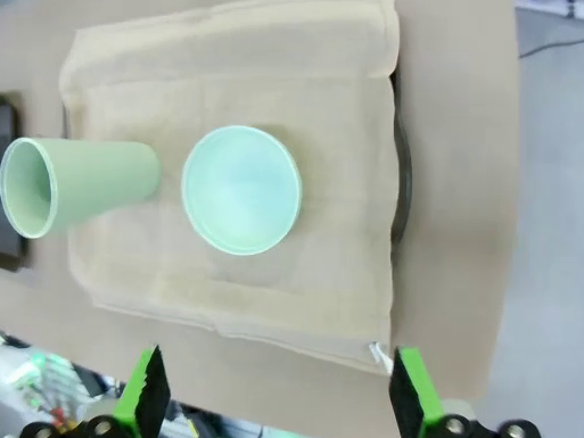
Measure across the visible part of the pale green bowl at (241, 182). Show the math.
Physical size ≈ 11.5 cm
Opposite edges: (241, 126), (241, 255)
Size in the image = 255 - 126 = 129 px
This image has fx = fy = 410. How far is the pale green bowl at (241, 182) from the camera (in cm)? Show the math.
Distance = focal length * physical size / size in the image = 410 * 11.5 / 129 = 36.6 cm
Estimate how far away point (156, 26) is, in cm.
41.0
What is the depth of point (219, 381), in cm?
49.3
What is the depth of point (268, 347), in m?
0.454
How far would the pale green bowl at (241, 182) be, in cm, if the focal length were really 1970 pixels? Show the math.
Distance = focal length * physical size / size in the image = 1970 * 11.5 / 129 = 175.6 cm
